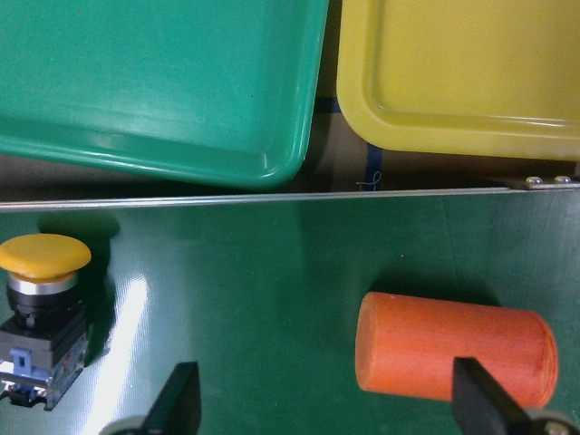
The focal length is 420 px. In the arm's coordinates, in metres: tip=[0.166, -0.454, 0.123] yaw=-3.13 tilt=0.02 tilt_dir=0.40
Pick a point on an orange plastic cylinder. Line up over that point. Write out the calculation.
Orange plastic cylinder: at (411, 337)
Going straight down, the gripper lands at: (316, 316)
Offset right in the picture ≈ 0.043 m
Offset up in the picture ≈ -0.002 m
Picture right, in the arm's axes = (cos(yaw), sin(yaw)) = (cos(-3.13), sin(-3.13)) = (-1.000, -0.012)
Picture up, in the arm's axes = (-sin(yaw), cos(yaw)) = (0.012, -1.000)
Move = offset right × picture right + offset up × picture up = 0.043 × (-1.000, -0.012) + (-0.002) × (0.012, -1.000) = (-0.043, 0.001) m
Target = tip + move = (0.166, -0.454) + (-0.043, 0.001) = (0.123, -0.453) m
Distance to move = √((-0.043)² + 0.001²) = 0.043 m
Lined up before the move (within 0.02 m)? 0.043 ≥ 0.02, so no
